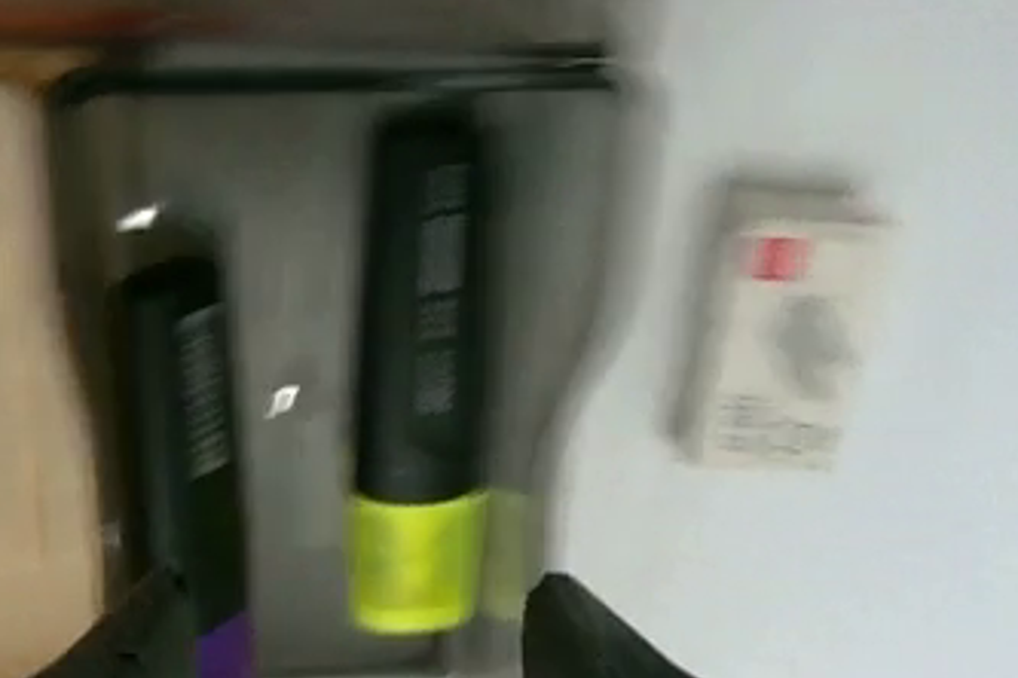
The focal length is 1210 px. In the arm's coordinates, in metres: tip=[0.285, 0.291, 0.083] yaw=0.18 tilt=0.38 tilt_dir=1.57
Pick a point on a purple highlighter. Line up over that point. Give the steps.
Purple highlighter: pixel (172, 325)
Going straight down, the gripper lands at: (327, 298)
Gap right in the picture ≈ -0.029 m
Gap up in the picture ≈ 0.004 m
Picture right, in the arm's axes = (cos(yaw), sin(yaw)) = (cos(0.18), sin(0.18)) = (0.984, 0.179)
Picture up, in the arm's axes = (-sin(yaw), cos(yaw)) = (-0.179, 0.984)
Move = gap right × picture right + gap up × picture up = -0.029 × (0.984, 0.179) + 0.004 × (-0.179, 0.984) = (-0.029, -0.001) m
New position = tip + move = (0.285, 0.291) + (-0.029, -0.001) = (0.256, 0.290) m
Length of the move = √((-0.029)² + (-0.001)²) = 0.029 m
Lined up to begin with (within 0.02 m)? 0.029 ≥ 0.02, so no
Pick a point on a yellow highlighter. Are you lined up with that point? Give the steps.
Yellow highlighter: pixel (417, 499)
Going straight down, the gripper lands at: (327, 298)
Gap right in the picture ≈ 0.016 m
Gap up in the picture ≈ -0.037 m
Picture right, in the arm's axes = (cos(yaw), sin(yaw)) = (cos(0.18), sin(0.18)) = (0.984, 0.179)
Picture up, in the arm's axes = (-sin(yaw), cos(yaw)) = (-0.179, 0.984)
Move = gap right × picture right + gap up × picture up = 0.016 × (0.984, 0.179) + (-0.037) × (-0.179, 0.984) = (0.022, -0.034) m
New position = tip + move = (0.285, 0.291) + (0.022, -0.034) = (0.307, 0.257) m
Length of the move = √(0.022² + (-0.034)²) = 0.040 m
Lined up (within 0.02 m)? 0.040 ≥ 0.02, so no
